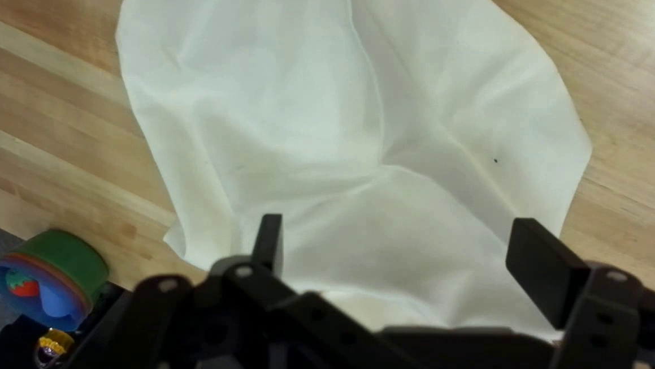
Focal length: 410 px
Question: How far is the surface at (160, 250) away from the surface at (424, 227) (cm)?
Answer: 34.1 cm

Question: I want the one farther from the camera, the surface at (216, 223) or the surface at (160, 250).
Answer: The surface at (160, 250)

Question: From this vantage point, how far off is the surface at (419, 56) (cm)?
Answer: 24.3 cm

Question: Camera-to-surface at (504, 118) range (cm)?
Answer: 23.8 cm

Question: Compared with the surface at (32, 296), is the surface at (424, 227) closer to the camera?
Answer: Yes

Question: how far the surface at (504, 118) from the surface at (216, 223)
(Unit: cm)
Answer: 19.0 cm

Question: What's the camera depth reading for the surface at (455, 98) (cm)?
Answer: 24.8 cm

